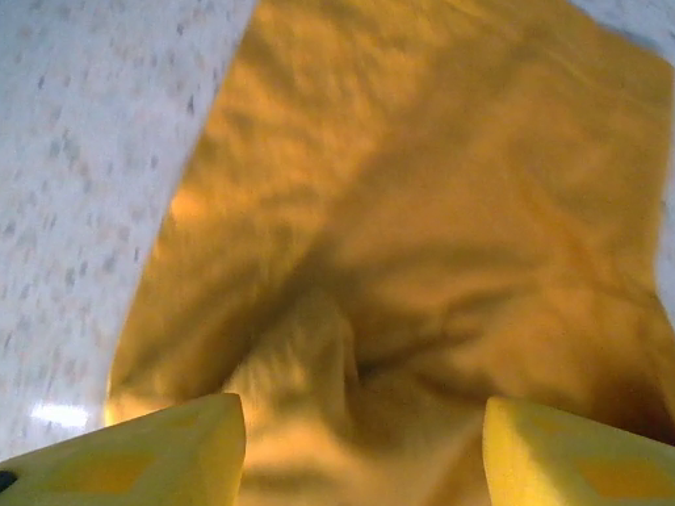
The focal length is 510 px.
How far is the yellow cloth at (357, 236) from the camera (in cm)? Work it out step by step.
Physical size: about 19.0 cm
Endpoints: (159, 236), (657, 236)
Size in pixels = 657 - 159 = 498 px
Distance from the camera = focal length * physical size / size in pixels = 510 * 19.0 / 498 = 19.5 cm
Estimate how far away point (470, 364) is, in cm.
19.6
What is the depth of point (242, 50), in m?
0.160
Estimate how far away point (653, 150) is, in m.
0.196
